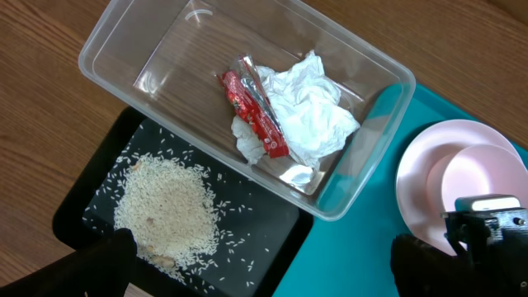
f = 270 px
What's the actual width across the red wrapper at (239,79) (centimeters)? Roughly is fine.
4cm.
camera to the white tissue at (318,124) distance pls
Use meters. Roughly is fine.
0.35m.
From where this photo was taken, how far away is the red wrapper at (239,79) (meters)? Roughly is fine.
0.32m.
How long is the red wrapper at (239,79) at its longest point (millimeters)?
122mm.
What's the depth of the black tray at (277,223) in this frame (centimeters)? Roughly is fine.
36cm.
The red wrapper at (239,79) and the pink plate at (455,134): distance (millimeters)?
310mm.
